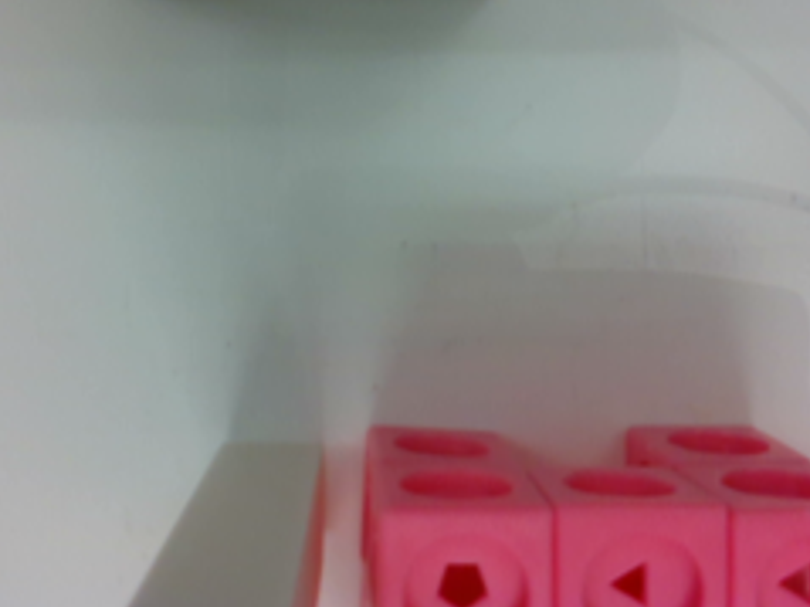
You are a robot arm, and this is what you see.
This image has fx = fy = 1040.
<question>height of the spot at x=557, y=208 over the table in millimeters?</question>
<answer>Its height is 0 mm.</answer>
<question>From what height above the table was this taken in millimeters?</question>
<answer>It's 151 mm up.</answer>
